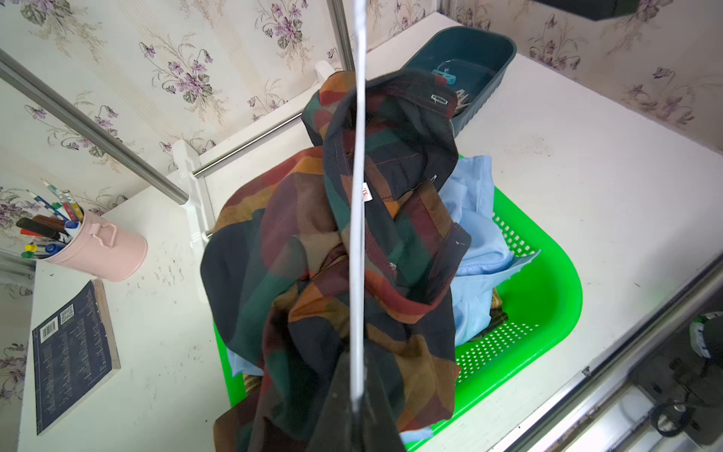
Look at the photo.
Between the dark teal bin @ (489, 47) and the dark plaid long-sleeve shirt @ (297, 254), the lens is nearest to the dark plaid long-sleeve shirt.
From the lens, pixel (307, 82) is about 64 cm away.
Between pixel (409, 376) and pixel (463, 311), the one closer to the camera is pixel (409, 376).
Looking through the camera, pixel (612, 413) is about 28 cm away.
